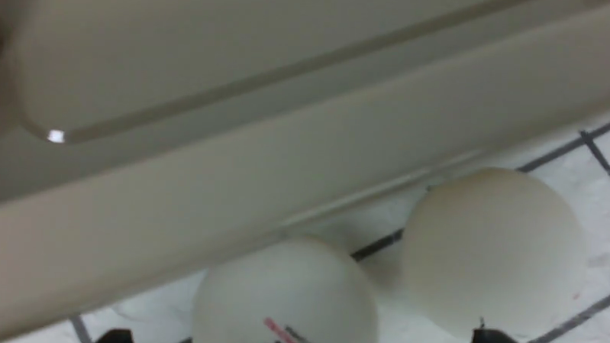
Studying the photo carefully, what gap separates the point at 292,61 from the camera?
20.0 centimetres

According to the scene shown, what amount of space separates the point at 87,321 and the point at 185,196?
0.093m

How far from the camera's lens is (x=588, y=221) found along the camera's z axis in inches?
7.49

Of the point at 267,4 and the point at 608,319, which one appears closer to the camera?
the point at 608,319

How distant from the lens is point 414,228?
0.161 metres

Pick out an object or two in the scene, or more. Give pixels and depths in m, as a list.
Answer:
- logo-printed white plastic ball (285, 328): 0.134 m
- olive-grey plastic box (180, 214): 0.083 m

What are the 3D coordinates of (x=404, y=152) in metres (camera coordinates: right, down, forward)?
(0.013, -0.002, 0.090)

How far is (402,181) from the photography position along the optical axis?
8.8 centimetres

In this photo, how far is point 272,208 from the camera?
84 millimetres

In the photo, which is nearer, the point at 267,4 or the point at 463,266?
the point at 463,266

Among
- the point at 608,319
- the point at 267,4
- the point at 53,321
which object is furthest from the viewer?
the point at 267,4

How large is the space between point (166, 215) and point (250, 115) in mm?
110

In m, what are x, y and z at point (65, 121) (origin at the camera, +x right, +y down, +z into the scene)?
(-0.064, -0.013, 0.183)

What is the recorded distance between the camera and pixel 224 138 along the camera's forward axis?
8.9 cm

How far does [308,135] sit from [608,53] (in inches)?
1.80

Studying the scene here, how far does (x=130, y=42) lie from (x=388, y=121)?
0.124 metres

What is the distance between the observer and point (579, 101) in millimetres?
97

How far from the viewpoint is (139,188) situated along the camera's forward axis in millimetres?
84
